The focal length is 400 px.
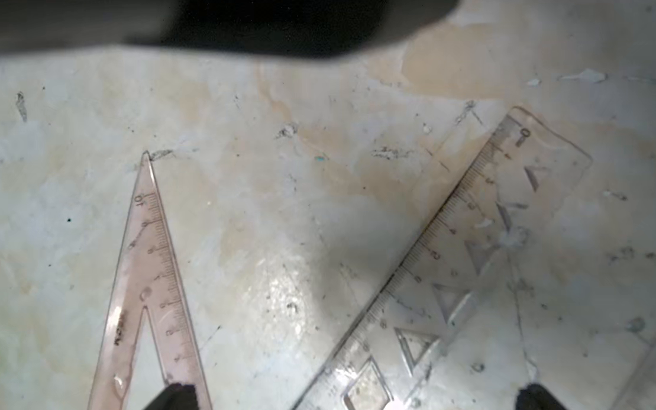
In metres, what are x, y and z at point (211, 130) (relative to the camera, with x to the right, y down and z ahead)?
(-0.044, -0.027, 0.152)

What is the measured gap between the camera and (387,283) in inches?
5.60

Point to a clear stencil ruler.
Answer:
(431, 287)

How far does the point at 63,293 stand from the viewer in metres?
0.170

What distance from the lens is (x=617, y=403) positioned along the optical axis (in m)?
0.129

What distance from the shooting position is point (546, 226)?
0.425 feet

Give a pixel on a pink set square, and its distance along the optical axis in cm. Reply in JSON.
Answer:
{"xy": [156, 300], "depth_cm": 16.2}

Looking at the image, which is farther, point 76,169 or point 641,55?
point 76,169

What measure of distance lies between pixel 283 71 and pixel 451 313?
0.100 metres

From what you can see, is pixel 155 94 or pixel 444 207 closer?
pixel 444 207

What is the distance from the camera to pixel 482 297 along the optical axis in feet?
0.445

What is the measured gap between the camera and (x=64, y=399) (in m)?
0.173

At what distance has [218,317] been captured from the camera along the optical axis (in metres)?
0.157

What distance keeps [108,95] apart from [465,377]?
0.548ft

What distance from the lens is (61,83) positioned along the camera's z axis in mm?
165

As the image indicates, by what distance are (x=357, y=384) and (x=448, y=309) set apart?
42 mm

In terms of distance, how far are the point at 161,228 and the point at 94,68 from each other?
6.6 centimetres

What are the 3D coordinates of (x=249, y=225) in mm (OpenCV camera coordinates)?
(-29, 7, 152)
